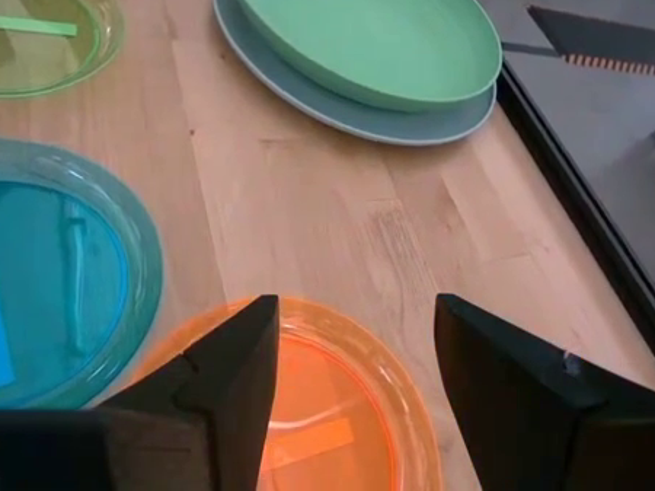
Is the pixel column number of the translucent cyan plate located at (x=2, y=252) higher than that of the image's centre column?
no

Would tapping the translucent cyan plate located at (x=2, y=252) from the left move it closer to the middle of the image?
yes

